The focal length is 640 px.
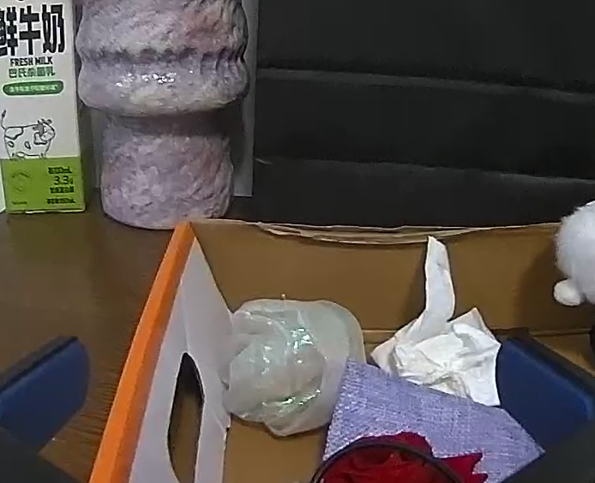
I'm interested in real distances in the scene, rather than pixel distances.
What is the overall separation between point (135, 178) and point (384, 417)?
11.88 inches

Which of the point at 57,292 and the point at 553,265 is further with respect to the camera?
the point at 57,292

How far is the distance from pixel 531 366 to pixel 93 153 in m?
0.474

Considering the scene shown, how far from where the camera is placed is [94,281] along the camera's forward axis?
0.415 metres

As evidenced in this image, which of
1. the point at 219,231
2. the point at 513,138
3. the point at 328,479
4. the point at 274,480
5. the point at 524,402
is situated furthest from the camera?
the point at 513,138

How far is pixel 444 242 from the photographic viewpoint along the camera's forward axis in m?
0.330

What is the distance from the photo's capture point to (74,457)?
0.859 ft

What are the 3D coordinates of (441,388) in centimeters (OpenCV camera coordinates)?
(6.7, 7.0, 29.1)

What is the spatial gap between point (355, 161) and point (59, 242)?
0.230 metres

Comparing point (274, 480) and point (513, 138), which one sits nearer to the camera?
point (274, 480)

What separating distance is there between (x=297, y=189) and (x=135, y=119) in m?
0.133

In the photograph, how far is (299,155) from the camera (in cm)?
45.3

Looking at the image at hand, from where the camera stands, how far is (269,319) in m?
0.264

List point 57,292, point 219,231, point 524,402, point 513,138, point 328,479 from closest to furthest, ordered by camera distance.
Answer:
point 524,402 → point 328,479 → point 219,231 → point 57,292 → point 513,138

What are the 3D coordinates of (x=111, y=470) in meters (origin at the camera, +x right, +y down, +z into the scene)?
(-0.049, 0.062, 0.160)

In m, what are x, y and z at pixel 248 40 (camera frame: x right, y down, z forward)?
(-0.039, -0.157, 0.484)

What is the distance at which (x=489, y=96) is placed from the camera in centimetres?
42.3

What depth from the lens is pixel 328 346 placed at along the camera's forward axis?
261 millimetres

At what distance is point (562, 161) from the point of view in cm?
43.2

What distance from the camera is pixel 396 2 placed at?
16.13 inches

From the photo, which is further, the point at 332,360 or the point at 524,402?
the point at 332,360

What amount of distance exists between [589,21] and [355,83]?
0.171m

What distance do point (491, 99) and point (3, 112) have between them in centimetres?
38.2
